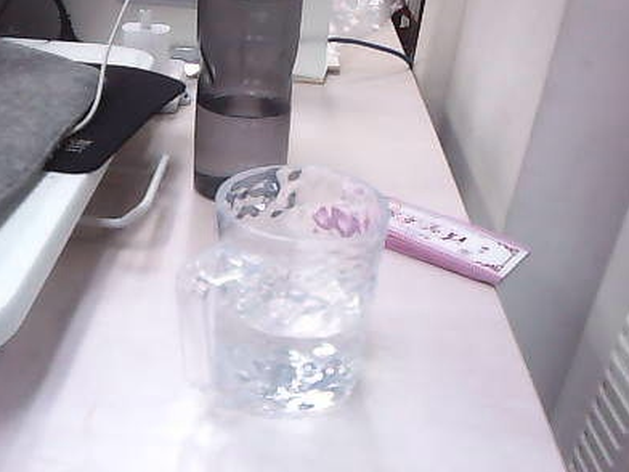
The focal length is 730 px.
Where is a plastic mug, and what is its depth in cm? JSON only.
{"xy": [284, 291], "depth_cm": 32.3}
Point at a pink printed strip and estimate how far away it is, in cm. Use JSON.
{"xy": [453, 238], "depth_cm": 49.0}
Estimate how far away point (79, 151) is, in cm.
45.4
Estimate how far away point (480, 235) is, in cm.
49.5
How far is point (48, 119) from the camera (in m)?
0.461
